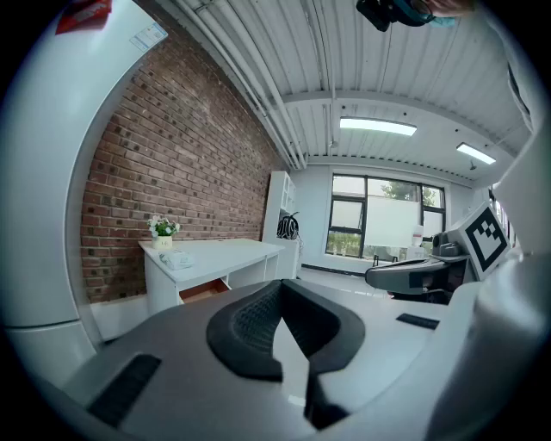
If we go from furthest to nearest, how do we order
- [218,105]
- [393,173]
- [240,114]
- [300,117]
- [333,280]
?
[393,173] > [333,280] > [300,117] > [240,114] > [218,105]

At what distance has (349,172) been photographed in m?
3.170

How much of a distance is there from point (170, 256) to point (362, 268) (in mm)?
3492

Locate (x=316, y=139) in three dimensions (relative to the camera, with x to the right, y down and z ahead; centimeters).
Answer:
(85.5, -173.5, 253.0)

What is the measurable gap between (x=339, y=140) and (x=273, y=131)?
1510 millimetres

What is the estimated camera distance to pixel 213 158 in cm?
110.8

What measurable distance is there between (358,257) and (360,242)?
0.402 m

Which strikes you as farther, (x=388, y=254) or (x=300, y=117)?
(x=388, y=254)

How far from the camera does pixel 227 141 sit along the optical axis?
1.231 metres

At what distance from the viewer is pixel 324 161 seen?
3.081m

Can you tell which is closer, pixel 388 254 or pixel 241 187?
pixel 241 187

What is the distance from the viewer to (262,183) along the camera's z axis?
81.38 inches

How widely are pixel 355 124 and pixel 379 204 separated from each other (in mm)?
2344

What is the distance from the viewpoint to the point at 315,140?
8.451ft

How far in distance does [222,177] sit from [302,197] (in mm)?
2317

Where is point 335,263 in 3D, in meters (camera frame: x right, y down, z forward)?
(1.393, 1.084, 2.879)

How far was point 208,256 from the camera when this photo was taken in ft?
2.287

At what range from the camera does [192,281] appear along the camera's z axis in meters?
0.463

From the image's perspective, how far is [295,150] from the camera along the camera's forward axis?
264.5cm

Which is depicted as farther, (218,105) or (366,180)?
(366,180)

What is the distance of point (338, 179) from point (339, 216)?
1033 millimetres

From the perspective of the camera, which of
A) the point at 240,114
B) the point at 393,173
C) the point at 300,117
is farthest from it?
the point at 393,173

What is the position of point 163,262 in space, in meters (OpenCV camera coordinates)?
(-0.492, 0.187, 0.438)
